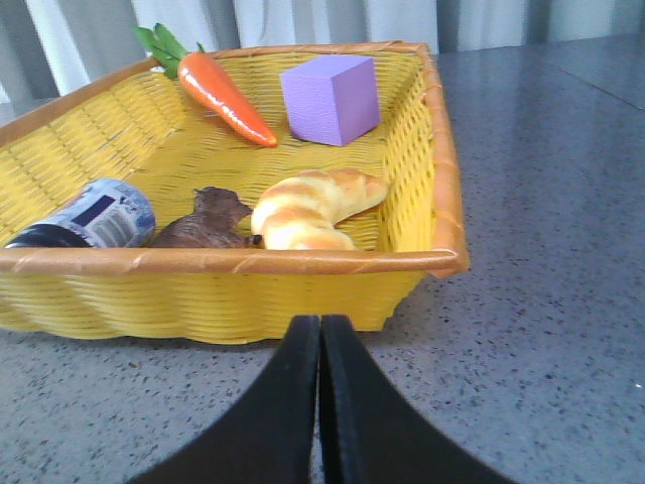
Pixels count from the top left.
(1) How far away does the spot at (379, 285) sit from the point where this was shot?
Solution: 7.5 inches
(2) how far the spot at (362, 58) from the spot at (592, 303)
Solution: 10.8 inches
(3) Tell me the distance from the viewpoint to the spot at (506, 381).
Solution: 8.5 inches
